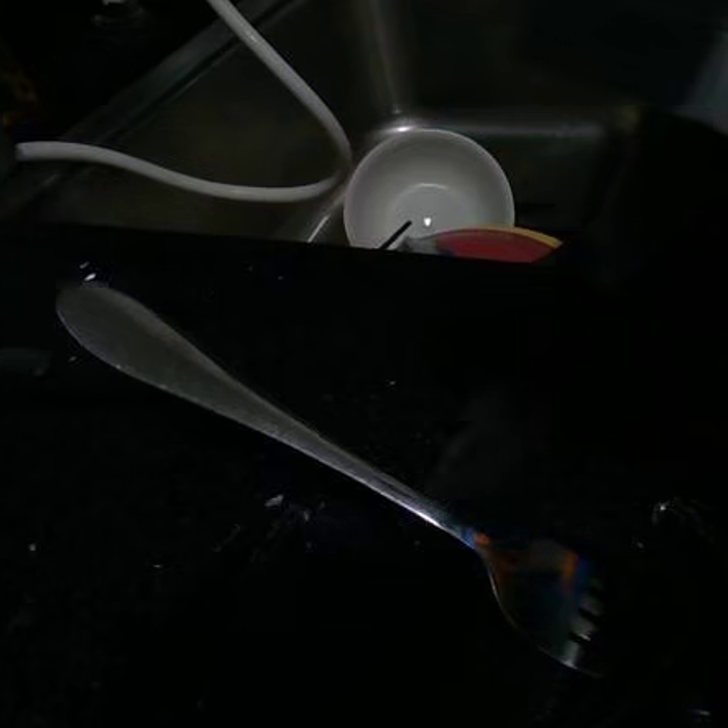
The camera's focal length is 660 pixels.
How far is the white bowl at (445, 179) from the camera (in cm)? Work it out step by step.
Physical size ≈ 14.0 cm
Opposite edges: (345, 197), (502, 170)
Size in pixels = √((502 - 345)² + (197 - 170)²) = 159 px
Depth = focal length × physical size / size in pixels = 660 × 14.0 / 159 = 58.1 cm
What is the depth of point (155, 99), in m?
0.444
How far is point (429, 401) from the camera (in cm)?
19.8
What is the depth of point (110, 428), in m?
0.214
